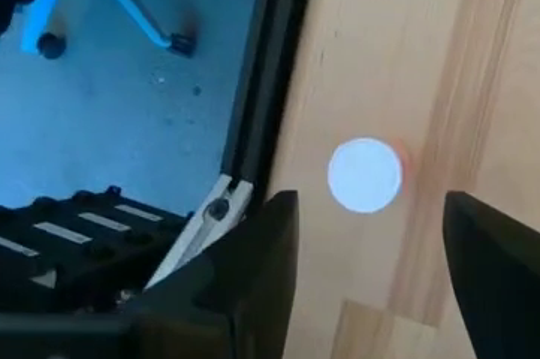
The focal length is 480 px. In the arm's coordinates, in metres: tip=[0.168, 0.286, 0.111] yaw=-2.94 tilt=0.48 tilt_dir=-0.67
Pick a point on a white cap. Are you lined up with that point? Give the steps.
White cap: at (365, 169)
Spot straight below the gripper: (441, 163)
Gap right in the picture: about -0.020 m
Gap up in the picture: about 0.002 m
Picture right, in the arm's axes = (cos(yaw), sin(yaw)) = (cos(-2.94), sin(-2.94)) = (-0.980, -0.200)
Picture up, in the arm's axes = (-sin(yaw), cos(yaw)) = (0.200, -0.980)
Move = gap right * picture right + gap up * picture up = -0.020 * (-0.980, -0.200) + 0.002 * (0.200, -0.980) = (0.020, 0.002) m
New position = tip + move = (0.168, 0.286) + (0.020, 0.002) = (0.188, 0.288) m
Distance to move = sqrt(0.020^2 + 0.002^2) = 0.02010 m
Lined up (within 0.02 m)? 0.02010 >= 0.02, so no
